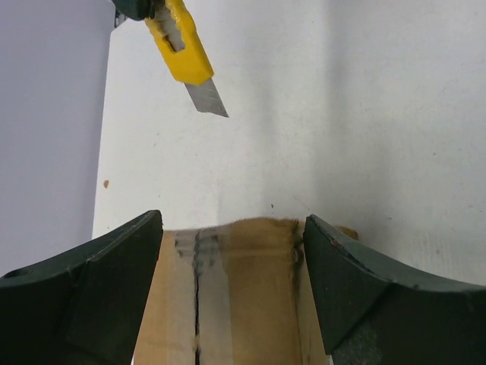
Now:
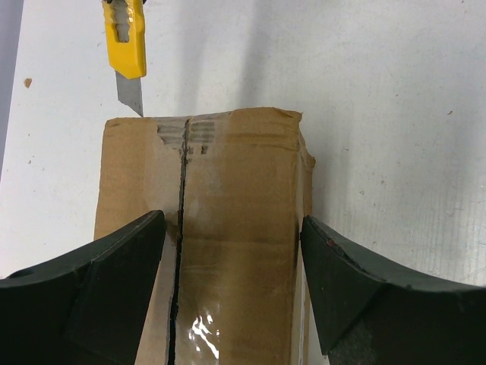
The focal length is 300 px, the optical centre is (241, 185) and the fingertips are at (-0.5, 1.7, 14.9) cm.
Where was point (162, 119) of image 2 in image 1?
[179, 232]
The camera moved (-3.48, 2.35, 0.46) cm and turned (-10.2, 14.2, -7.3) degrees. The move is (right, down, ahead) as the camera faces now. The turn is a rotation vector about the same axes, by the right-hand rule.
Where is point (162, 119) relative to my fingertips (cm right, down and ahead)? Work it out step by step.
Match in image 1: (179, 232)
Lens distortion: small
With the camera's turn undone = (179, 232) rotated by (10.2, -14.2, 7.3) degrees = (94, 166)
Shift in x = 94 - 162 = -68 px
Pixels from centre = 94 - 241 = -147 px
Depth = (focal length * move right - pixels from centre * move ahead) / shift = (300 * (-3.48) - (-147) * 0.46) / (-68) = (-1044 - (-67.62)) / (-68) = -976.38 / (-68) = 14.4 cm
Right of the camera = (x - centre x) * depth / focal length = (162 - 241) * 14.4 / 300 = -3.8 cm
Down from the camera = (y - centre y) * depth / focal length = (119 - 185) * 14.4 / 300 = -3.2 cm
From the fingertips = (right, down, depth) - fingertips = (-3.8, -3.2, 14.4) - (-0.5, 1.7, 14.9) = (-3.3, -4.9, -0.5) cm
Between the fingers? no
